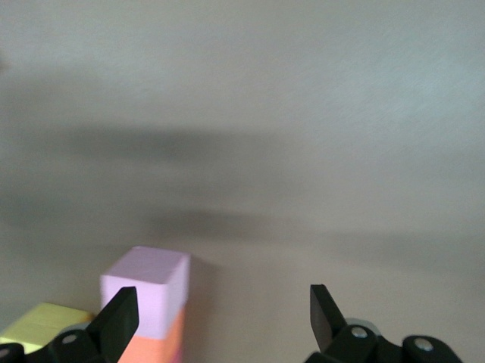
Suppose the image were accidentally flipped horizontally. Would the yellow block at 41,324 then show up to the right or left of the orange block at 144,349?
right
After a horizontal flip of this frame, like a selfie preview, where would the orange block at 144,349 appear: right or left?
right
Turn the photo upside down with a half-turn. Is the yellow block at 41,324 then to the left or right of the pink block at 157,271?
right
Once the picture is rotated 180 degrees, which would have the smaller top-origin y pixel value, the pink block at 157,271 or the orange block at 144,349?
the orange block
